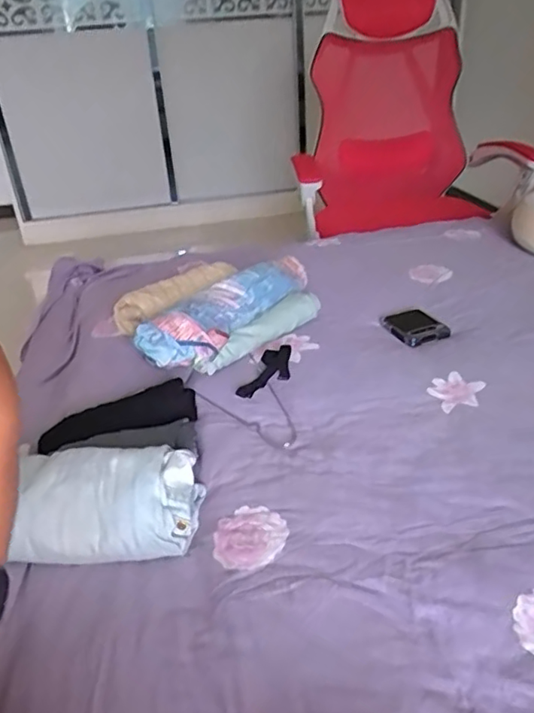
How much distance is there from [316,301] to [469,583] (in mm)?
592

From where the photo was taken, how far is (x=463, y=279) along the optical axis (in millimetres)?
1068

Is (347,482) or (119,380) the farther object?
(119,380)

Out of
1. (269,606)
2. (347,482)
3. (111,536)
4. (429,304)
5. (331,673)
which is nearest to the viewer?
(331,673)

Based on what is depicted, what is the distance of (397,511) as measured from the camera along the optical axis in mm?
607

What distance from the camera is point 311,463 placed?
67.5 centimetres

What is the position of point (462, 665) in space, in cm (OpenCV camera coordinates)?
(15.8, 25.0, 46.0)

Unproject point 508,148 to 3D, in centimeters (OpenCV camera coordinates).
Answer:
(68.0, -58.6, 165.1)

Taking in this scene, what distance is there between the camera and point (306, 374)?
2.773 feet

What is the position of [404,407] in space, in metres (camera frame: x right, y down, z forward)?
(0.179, 0.066, 0.753)

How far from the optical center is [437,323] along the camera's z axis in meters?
0.931

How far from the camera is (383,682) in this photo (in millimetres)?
448

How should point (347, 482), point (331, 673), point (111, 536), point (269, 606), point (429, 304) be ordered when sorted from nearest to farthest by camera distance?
point (331, 673), point (269, 606), point (111, 536), point (347, 482), point (429, 304)

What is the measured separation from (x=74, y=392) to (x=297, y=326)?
40.8 cm

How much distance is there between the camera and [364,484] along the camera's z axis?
2.103ft

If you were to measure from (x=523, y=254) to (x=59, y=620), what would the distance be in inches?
41.76

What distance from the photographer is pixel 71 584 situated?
1.873 ft

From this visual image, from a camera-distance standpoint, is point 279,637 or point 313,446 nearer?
point 279,637

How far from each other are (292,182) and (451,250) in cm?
169.4

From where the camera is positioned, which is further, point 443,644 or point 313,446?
point 313,446

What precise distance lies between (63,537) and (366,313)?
0.618 m

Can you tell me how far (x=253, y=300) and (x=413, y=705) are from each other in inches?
24.21

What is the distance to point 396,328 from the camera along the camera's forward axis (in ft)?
3.092
